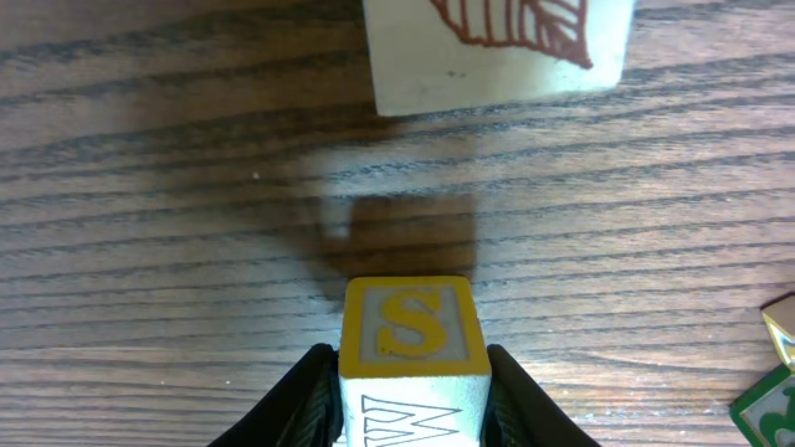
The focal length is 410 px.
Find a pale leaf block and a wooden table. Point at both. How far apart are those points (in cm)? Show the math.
Pale leaf block: pixel (497, 51), depth ~ 4.6 cm
Wooden table: pixel (150, 250), depth ~ 9.5 cm
Gap across the image ~ 7.5 cm
Depth gap = 9.5 - 4.6 = 4.9 cm
Straight-line distance = sqrt(gap across the image**2 + depth gap**2) = sqrt(7.5**2 + 4.9**2) = 9.0 cm
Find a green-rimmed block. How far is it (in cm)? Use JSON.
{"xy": [773, 404], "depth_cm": 12.7}
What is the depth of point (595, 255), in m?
0.101
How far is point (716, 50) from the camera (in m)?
0.076
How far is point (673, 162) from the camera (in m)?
0.088
